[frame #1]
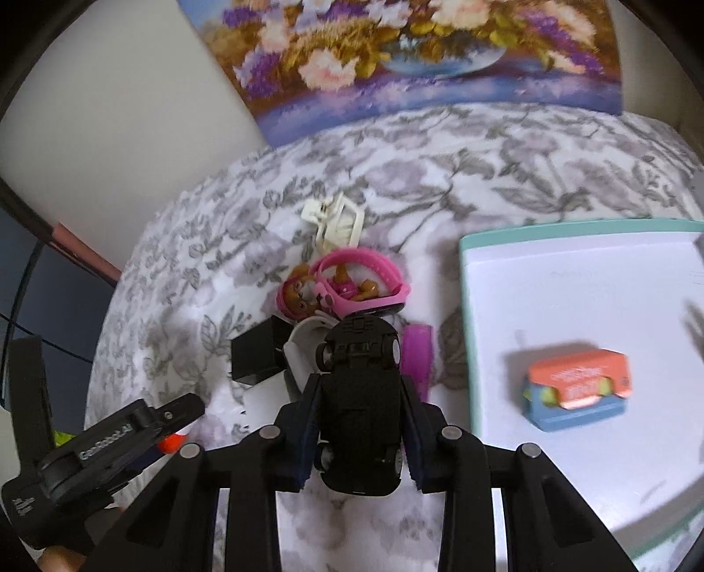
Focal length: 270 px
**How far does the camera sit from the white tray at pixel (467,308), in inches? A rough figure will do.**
Approx. 6 inches.

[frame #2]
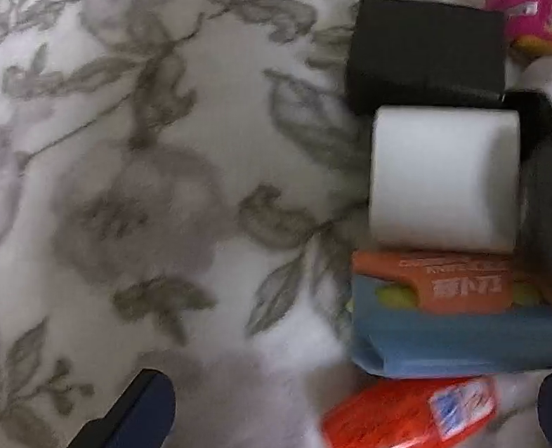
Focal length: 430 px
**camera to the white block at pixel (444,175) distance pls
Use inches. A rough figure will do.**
Approx. 5 inches.

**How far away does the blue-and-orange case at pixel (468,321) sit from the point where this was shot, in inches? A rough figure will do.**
Approx. 4 inches.

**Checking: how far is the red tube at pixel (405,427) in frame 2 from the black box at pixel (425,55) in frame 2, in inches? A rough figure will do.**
Approx. 4 inches.

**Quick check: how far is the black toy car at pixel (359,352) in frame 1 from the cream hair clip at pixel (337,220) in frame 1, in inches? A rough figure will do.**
Approx. 5 inches.

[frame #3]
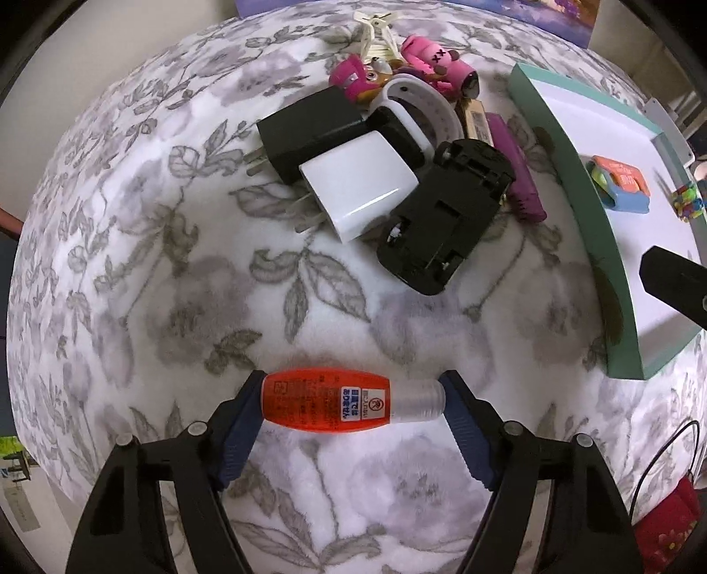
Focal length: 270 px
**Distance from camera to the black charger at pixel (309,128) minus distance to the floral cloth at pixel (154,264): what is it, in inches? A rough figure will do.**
Approx. -1 inch.

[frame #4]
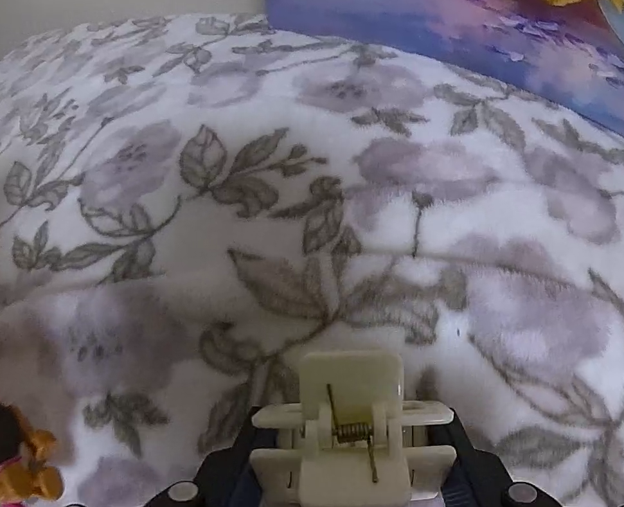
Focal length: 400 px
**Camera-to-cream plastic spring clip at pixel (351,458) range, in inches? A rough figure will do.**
Approx. 3 inches.

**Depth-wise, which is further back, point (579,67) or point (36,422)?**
Point (579,67).

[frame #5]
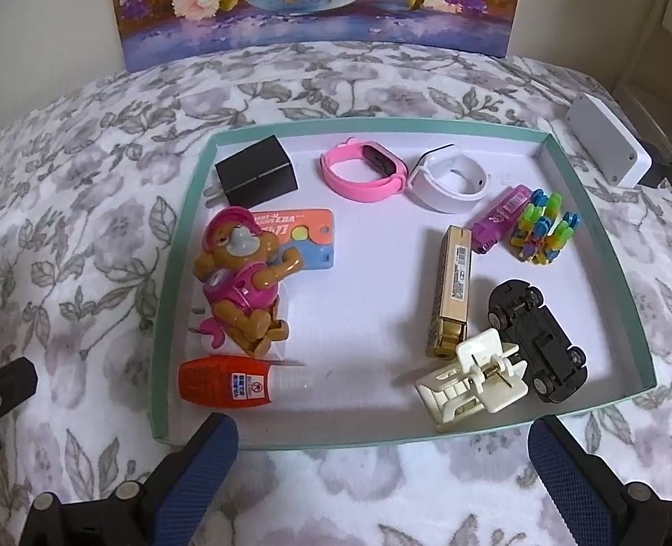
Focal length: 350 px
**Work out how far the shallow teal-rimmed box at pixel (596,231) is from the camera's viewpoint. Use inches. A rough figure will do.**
Approx. 8 inches.

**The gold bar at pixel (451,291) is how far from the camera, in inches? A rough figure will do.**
Approx. 7 inches.

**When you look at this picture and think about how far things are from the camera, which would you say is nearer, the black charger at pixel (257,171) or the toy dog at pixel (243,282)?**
The toy dog.

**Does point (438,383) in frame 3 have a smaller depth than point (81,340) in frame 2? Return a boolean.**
True

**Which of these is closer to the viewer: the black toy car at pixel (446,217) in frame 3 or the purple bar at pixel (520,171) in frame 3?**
The black toy car.

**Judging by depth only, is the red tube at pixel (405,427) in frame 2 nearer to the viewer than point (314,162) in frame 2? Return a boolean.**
True

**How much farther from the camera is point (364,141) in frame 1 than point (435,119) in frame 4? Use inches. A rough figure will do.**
4 inches.

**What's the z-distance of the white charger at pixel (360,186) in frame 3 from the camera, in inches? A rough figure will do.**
Approx. 4 inches.

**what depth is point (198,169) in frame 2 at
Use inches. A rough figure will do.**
Approx. 6 inches.

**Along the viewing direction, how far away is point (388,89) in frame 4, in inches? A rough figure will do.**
Approx. 9 inches.

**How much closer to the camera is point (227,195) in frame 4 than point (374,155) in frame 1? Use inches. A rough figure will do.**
4 inches.

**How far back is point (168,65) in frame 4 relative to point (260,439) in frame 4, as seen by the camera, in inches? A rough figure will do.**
Approx. 7 inches.

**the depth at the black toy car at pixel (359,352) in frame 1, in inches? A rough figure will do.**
Approx. 5 inches.

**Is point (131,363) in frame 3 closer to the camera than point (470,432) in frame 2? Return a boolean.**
False

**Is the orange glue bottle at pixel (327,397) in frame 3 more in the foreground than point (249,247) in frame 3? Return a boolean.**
True

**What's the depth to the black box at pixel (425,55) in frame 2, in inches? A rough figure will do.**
Approx. 5 inches.

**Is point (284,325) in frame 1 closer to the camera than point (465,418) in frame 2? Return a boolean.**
False

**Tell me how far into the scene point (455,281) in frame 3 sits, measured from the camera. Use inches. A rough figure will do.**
Approx. 5 inches.

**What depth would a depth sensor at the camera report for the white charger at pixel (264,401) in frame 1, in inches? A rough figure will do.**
Approx. 7 inches.

